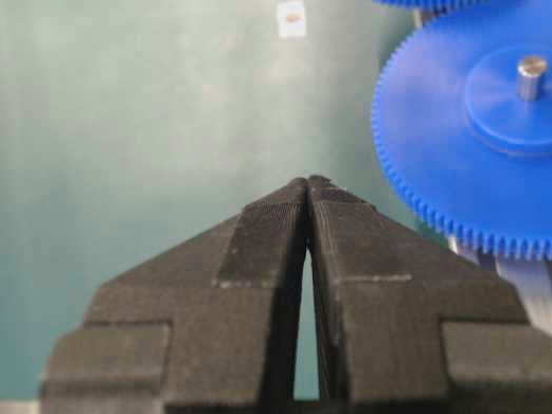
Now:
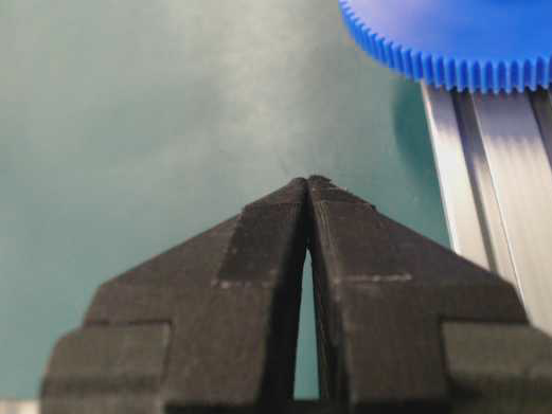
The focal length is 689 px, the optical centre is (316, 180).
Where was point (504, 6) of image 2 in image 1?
[528, 176]
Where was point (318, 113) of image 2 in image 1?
hidden
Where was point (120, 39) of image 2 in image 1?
[154, 122]
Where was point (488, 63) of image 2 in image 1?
[513, 239]
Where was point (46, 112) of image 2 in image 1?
[87, 200]
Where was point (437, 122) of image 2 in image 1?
hidden
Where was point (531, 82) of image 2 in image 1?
[548, 255]
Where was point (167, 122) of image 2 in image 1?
[206, 223]
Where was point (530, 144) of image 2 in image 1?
[544, 302]
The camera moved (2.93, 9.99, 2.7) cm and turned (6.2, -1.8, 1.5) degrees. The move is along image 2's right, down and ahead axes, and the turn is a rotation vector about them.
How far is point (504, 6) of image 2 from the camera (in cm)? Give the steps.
Match in image 1: (528, 176)
Lens distortion: small
Corrected for the turn = (528, 176) rotated by (-6.2, 1.8, -1.5) degrees = (554, 245)
Shift in y = 245 − 6 = 239 px
Pixels from centre = 245 − 180 = 65 px
Depth = (focal length × move down − pixels from centre × move ahead) ÷ shift = (689 × 9.99 − 65 × 2.7) ÷ 239 = (6883.11 − 175.5) ÷ 239 = 6707.61 ÷ 239 = 28.1 cm
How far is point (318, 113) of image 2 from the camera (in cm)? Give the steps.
Match in image 1: hidden, so can't triangulate
Estimated depth ≈ 34.5 cm
